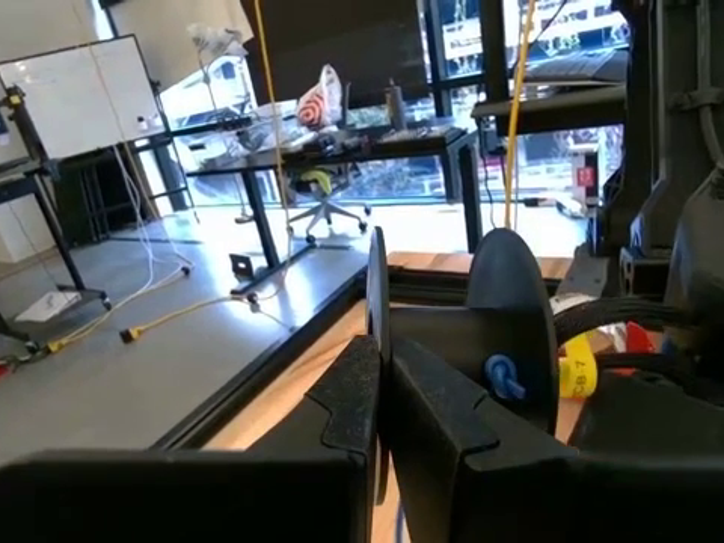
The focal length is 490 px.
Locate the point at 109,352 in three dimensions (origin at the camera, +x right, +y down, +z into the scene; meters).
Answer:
(-1.389, 0.443, 2.573)

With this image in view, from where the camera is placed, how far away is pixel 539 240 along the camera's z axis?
2.87 metres

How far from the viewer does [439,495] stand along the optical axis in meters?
0.07

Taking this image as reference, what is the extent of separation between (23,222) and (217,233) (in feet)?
5.44

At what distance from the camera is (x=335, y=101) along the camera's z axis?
10.189ft

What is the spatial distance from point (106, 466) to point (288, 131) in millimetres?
2805

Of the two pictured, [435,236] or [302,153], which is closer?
[302,153]

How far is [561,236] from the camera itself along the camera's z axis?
2.88 m

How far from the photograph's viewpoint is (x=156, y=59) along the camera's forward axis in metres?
3.81

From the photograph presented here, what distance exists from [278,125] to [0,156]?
5.804ft

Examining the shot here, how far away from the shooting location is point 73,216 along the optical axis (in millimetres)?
4153

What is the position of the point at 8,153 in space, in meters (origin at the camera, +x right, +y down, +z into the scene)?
(-2.162, -0.725, 2.817)

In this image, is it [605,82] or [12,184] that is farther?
[12,184]

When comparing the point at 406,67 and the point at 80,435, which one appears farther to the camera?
the point at 406,67

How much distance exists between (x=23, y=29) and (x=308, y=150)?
124.20 inches

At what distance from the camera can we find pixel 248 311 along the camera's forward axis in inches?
106.79

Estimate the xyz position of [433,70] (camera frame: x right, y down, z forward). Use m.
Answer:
(0.427, -1.217, 2.987)

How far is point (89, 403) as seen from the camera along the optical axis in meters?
2.13

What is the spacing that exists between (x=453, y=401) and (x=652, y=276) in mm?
235

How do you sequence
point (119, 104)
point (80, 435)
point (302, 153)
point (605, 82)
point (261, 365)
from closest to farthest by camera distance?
point (261, 365) < point (605, 82) < point (80, 435) < point (302, 153) < point (119, 104)

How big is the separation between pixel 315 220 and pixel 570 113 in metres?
2.73

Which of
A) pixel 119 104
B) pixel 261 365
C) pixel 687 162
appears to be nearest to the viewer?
pixel 687 162

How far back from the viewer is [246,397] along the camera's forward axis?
566 mm
